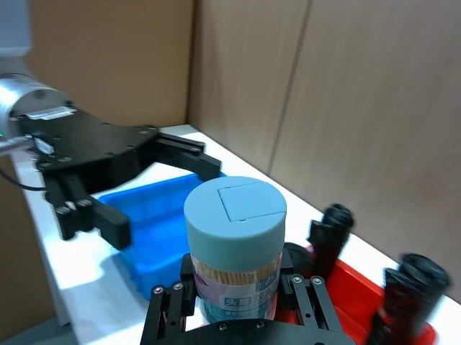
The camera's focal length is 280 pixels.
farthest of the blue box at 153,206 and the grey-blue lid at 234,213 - the blue box
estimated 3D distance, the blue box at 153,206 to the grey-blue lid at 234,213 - 0.412 m
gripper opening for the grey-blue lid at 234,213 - 0.041 m
